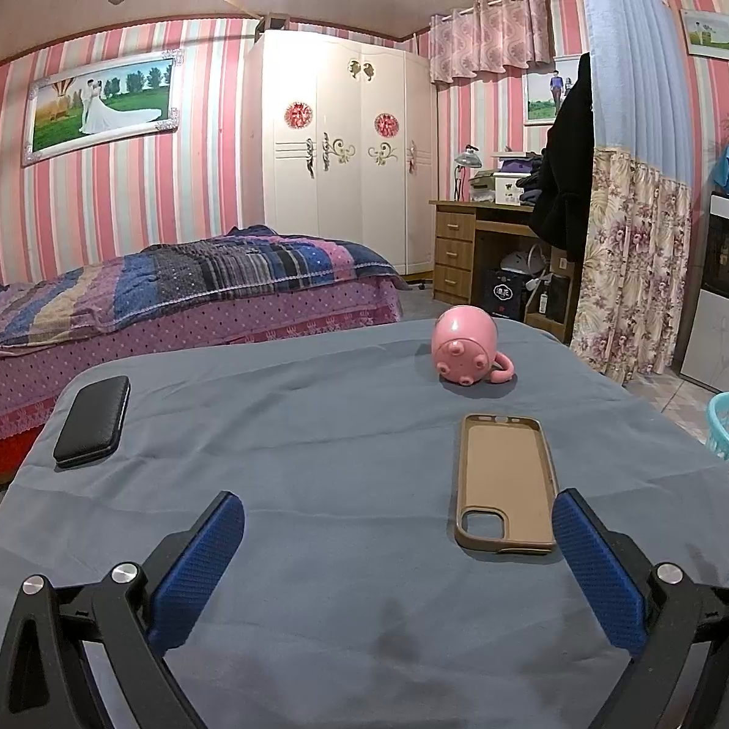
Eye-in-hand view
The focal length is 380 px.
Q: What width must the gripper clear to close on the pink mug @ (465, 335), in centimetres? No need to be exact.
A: 8 cm
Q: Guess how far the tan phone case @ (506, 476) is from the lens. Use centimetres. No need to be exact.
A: 28 cm
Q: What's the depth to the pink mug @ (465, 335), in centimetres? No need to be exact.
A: 40 cm
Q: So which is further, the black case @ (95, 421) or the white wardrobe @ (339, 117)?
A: the white wardrobe
